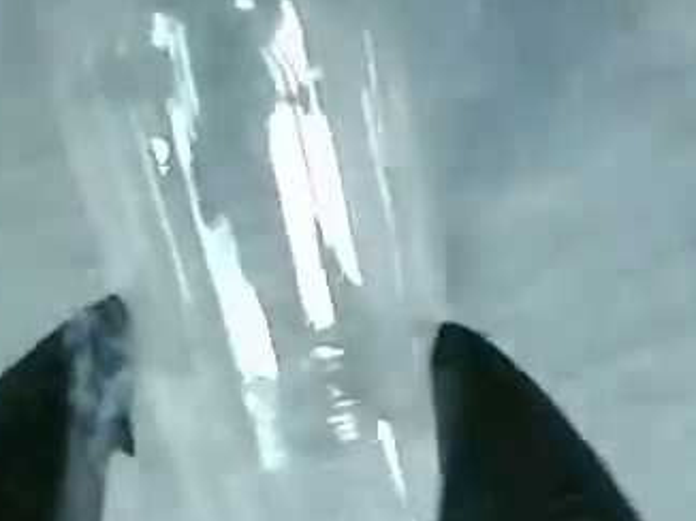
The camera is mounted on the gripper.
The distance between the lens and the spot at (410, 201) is 5.4 in.
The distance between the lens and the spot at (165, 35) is 4.3 in.
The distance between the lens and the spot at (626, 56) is 5.3 in.
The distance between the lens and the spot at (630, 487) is 7.0 in.
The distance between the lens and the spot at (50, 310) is 5.6 in.
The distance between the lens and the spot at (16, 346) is 5.8 in.
